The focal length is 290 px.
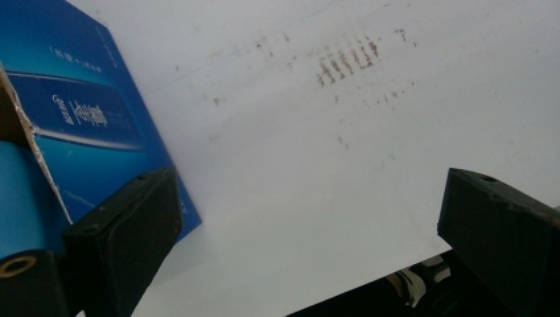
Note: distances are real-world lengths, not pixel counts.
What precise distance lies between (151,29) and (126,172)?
0.179 meters

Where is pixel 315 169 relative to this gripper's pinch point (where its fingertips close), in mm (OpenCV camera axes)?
(29, 5, 207)

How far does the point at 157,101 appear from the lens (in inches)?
12.71

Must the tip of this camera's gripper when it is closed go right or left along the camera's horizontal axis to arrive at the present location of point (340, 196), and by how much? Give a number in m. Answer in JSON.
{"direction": "right", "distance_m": 0.057}

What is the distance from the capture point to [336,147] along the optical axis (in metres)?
0.318

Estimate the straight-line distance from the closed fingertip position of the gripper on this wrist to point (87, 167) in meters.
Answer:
0.160

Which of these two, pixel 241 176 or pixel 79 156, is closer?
pixel 79 156

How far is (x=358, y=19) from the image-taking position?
0.308 metres

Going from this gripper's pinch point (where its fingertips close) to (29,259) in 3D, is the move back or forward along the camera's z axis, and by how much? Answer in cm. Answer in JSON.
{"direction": "back", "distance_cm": 5.7}

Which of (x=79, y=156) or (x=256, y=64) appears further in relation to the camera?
(x=256, y=64)

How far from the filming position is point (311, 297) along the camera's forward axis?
0.329 m

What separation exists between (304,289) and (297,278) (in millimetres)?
16

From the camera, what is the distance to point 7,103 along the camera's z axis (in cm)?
19.1

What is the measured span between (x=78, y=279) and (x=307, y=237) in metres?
0.281

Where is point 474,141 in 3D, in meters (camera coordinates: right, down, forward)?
(0.212, -0.018, 0.311)

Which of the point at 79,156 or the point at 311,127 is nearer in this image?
the point at 79,156

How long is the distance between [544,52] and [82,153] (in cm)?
44.1

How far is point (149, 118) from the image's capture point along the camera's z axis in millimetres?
318

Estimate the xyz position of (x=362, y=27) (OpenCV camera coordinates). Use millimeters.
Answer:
(89, -143, 309)

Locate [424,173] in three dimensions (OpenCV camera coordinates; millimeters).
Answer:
(159, 16, 316)

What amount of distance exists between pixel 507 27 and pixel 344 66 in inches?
6.95

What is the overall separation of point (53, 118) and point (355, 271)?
313 millimetres

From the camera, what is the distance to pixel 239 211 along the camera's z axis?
32.6 centimetres

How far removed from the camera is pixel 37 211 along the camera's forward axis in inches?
6.70

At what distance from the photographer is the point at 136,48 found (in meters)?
0.321
